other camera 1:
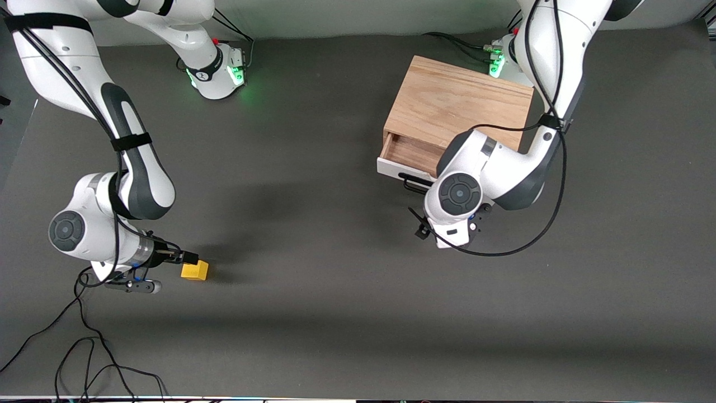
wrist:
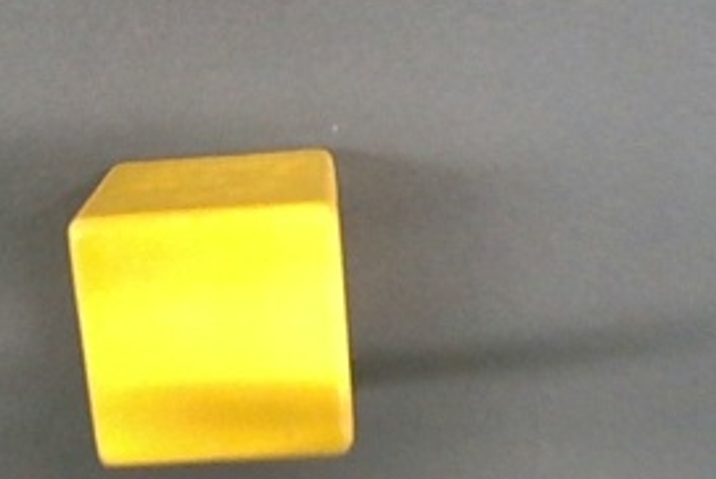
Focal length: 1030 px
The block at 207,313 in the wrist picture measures 5 cm across.
